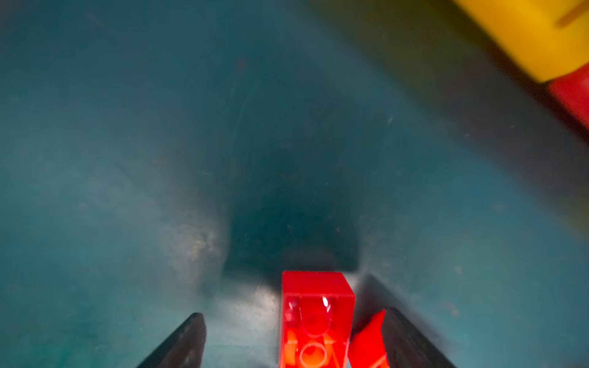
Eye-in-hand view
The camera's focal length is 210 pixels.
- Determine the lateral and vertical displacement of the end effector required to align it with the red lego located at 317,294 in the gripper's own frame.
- 13 mm right / 10 mm up
